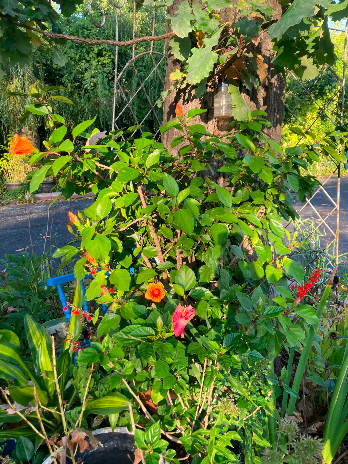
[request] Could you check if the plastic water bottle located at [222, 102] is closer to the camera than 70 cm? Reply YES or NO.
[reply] NO
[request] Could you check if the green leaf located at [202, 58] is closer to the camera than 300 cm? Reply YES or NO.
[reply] YES
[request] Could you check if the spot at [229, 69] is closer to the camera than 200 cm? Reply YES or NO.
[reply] YES
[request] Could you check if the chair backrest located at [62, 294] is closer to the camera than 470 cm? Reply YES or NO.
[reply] YES
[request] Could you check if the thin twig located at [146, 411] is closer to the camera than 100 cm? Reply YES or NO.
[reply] NO
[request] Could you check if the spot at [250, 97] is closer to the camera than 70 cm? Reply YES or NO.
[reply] NO
